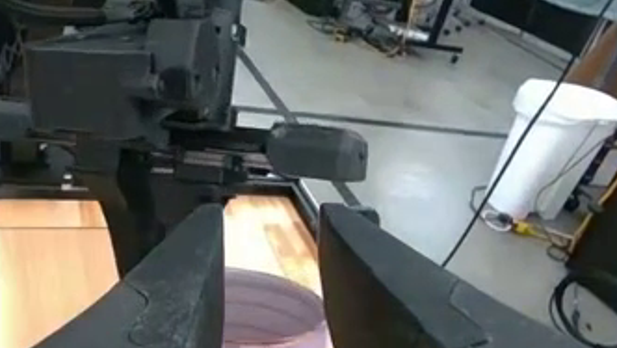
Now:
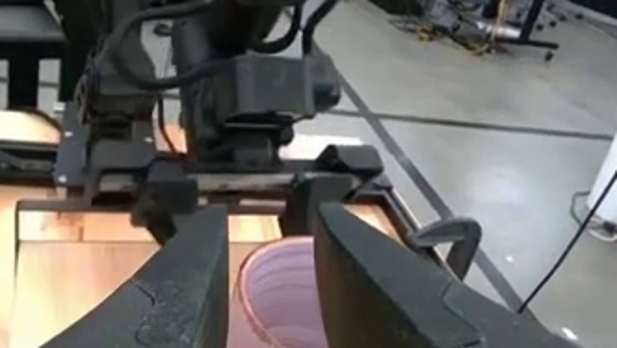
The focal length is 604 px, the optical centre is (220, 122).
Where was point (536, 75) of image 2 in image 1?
[442, 77]
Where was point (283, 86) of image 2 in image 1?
moved
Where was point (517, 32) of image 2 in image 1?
[426, 36]
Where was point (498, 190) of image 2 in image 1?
[405, 184]
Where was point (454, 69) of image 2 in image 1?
[367, 70]
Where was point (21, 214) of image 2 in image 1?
out of view
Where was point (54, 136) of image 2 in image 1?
out of view
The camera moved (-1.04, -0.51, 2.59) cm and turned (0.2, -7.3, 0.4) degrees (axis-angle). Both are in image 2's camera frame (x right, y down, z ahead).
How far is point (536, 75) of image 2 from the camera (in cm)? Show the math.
Same point in image 1: (442, 77)
Lens distortion: small
Without the rotation = (442, 77) rotated by (-0.2, 7.3, -0.4) degrees = (534, 75)
Disparity in x = 534 - 536 = -2 px, too small to triangulate
Depth by eye ~ 430.5 cm
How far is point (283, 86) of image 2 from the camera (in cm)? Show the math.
Same point in image 1: it moved, so can't triangulate
Depth by eye ~ 32.4 cm
